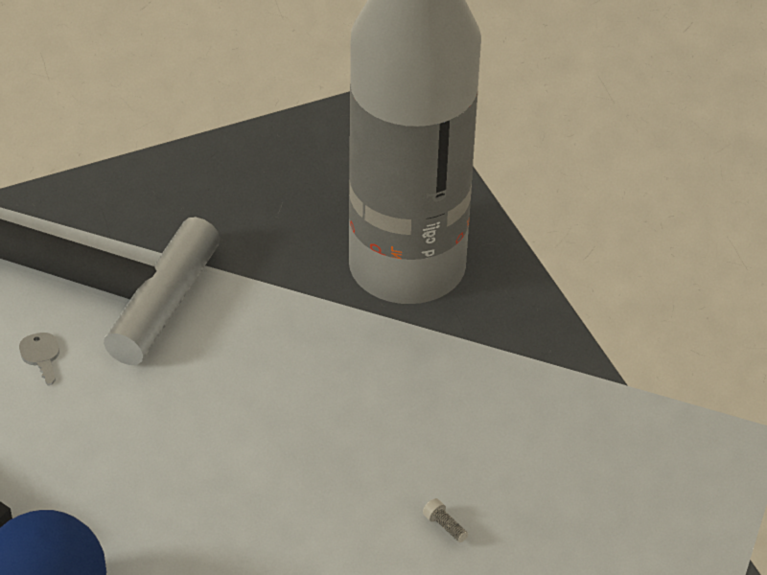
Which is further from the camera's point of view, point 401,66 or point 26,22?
point 26,22

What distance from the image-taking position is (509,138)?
9.028 feet

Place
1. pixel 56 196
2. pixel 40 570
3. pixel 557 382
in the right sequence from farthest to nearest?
pixel 56 196
pixel 557 382
pixel 40 570

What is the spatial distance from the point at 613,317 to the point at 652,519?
1369 millimetres

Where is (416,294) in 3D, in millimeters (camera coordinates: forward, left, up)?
(1273, -21, -5)

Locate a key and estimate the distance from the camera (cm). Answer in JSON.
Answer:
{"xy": [40, 354], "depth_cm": 123.8}

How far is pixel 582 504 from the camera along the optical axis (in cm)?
116.9

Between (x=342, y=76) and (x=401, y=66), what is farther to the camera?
(x=342, y=76)

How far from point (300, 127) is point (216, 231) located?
0.445ft

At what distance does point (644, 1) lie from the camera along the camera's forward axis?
2967 millimetres

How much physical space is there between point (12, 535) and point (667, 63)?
6.403ft

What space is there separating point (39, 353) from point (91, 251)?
7.5cm

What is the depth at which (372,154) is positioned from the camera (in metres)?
1.20

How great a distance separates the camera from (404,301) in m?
1.28

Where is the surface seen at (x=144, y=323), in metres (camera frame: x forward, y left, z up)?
(1.229, 0.146, -0.022)

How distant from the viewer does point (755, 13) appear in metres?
2.95

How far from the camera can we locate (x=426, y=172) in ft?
3.93

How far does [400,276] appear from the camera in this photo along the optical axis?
126.1 cm
